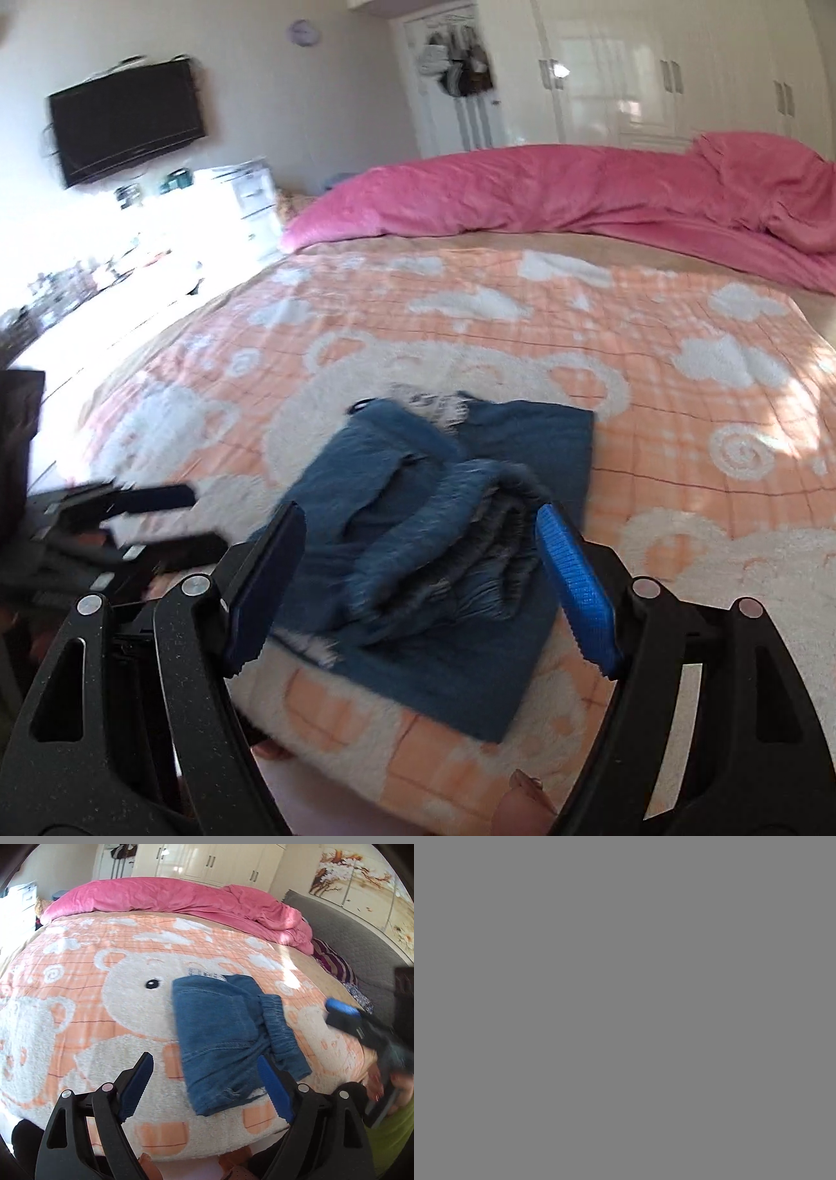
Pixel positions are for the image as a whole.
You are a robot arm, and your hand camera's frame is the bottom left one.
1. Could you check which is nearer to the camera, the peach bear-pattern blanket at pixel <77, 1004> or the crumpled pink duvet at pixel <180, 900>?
In the comparison between the peach bear-pattern blanket at pixel <77, 1004> and the crumpled pink duvet at pixel <180, 900>, the closer to the camera is the peach bear-pattern blanket.
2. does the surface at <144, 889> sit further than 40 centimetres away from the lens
Yes
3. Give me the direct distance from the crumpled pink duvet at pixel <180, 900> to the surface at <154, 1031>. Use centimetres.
The 3D distance between the crumpled pink duvet at pixel <180, 900> and the surface at <154, 1031> comes to 76.5 centimetres.
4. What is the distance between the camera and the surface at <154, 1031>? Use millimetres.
The range from the camera to the surface at <154, 1031> is 201 millimetres.
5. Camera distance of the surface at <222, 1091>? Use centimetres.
The camera is separated from the surface at <222, 1091> by 15.0 centimetres.
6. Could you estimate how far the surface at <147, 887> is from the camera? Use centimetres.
In camera coordinates, the surface at <147, 887> has a depth of 57.8 centimetres.
